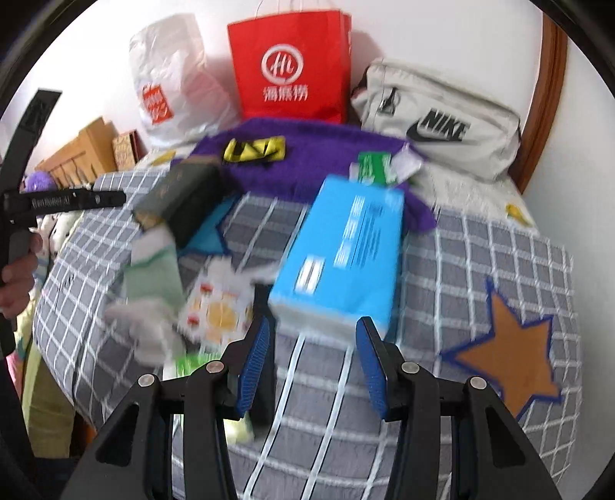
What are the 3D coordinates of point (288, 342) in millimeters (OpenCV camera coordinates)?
(-21, 69, 195)

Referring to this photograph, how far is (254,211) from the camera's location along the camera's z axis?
296 mm

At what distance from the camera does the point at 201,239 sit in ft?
0.895

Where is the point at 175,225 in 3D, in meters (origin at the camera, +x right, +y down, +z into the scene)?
(-0.159, -0.042, 0.238)

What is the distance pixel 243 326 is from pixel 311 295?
78 millimetres

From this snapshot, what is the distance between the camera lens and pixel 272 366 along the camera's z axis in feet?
0.604

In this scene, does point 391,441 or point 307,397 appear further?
point 307,397

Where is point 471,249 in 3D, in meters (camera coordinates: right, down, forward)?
(0.198, -0.015, 0.247)

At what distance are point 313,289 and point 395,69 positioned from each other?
0.429m

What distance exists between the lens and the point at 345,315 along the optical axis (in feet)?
0.506

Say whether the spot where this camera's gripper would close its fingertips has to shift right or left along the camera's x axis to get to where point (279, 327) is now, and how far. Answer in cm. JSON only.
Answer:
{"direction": "left", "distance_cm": 3.0}

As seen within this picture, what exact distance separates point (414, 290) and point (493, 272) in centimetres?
12.3

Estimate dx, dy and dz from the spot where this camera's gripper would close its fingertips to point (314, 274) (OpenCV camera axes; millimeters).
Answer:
(0, -27, 42)

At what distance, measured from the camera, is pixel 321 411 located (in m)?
0.161

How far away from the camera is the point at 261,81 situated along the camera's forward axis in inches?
14.60

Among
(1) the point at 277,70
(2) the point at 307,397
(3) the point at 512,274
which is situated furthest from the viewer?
(1) the point at 277,70

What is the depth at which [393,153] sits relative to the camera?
0.354 meters

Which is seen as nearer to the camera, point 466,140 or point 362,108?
point 466,140

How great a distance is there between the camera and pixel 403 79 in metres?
0.313

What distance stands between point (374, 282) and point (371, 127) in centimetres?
35.8

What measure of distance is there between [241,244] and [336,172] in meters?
0.180

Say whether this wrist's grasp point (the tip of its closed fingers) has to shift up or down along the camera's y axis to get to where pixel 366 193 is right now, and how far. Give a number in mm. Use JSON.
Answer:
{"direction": "up", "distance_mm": 105}

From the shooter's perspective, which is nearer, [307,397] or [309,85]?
[307,397]

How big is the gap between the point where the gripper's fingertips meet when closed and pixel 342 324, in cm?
3.6

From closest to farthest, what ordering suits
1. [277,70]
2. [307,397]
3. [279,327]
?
[307,397] < [279,327] < [277,70]

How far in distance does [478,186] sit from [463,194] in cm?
6.8

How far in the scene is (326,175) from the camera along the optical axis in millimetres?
334
